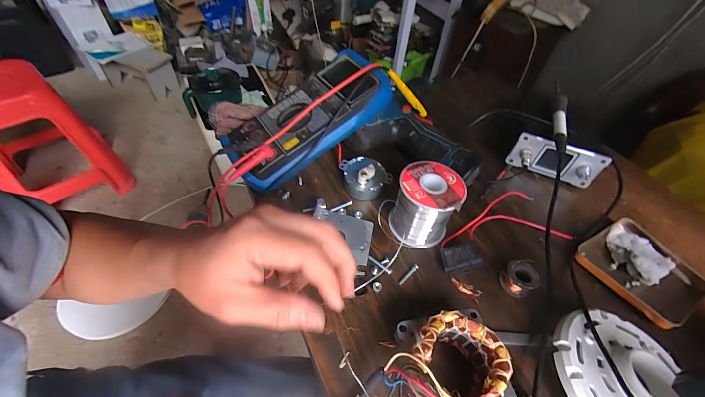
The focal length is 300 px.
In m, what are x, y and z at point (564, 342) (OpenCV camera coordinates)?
(0.172, 0.117, 0.245)

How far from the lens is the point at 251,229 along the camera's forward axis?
7.54 inches

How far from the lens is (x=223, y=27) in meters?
1.954

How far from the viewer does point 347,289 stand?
0.214 m

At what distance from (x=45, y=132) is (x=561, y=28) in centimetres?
187.8

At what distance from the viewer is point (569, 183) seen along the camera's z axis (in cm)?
39.9

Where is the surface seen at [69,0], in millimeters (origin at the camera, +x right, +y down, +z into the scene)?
(-1556, -1086, 1655)

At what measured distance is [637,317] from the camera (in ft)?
0.946

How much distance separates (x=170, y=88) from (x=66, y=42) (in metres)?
0.817

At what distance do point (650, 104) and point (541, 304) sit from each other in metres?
0.982

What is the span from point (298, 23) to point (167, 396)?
1837 millimetres

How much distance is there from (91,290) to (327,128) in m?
0.296

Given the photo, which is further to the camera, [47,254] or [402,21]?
[402,21]

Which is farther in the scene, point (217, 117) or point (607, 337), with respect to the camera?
point (217, 117)

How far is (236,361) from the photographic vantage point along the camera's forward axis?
41.3 cm

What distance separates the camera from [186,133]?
1576mm

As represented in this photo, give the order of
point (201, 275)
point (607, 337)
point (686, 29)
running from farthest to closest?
point (686, 29), point (607, 337), point (201, 275)

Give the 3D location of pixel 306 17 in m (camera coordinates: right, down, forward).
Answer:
(-0.249, -0.976, 1.622)

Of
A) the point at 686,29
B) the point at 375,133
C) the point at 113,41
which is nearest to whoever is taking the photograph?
the point at 375,133

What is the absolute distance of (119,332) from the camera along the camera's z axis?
2.931 feet

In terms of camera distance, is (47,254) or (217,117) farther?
(217,117)

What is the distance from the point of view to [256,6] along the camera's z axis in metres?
1.812

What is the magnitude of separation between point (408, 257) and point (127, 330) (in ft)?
3.246
